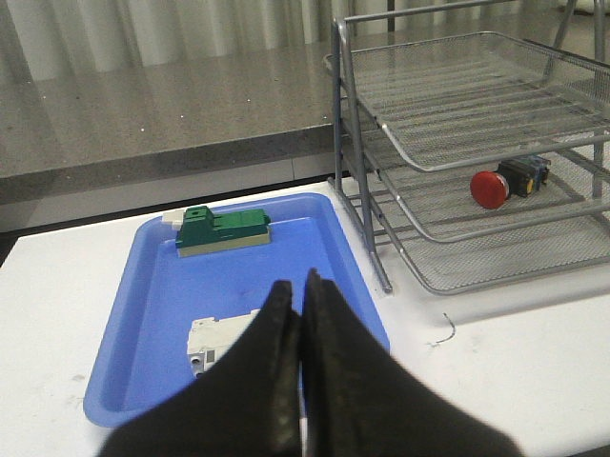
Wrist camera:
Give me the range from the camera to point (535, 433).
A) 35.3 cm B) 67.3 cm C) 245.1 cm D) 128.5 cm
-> A) 35.3 cm
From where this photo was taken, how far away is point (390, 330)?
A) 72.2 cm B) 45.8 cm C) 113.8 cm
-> B) 45.8 cm
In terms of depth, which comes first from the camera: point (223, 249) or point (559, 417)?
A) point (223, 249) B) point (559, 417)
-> B) point (559, 417)
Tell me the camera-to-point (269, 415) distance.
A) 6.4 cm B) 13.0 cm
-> A) 6.4 cm
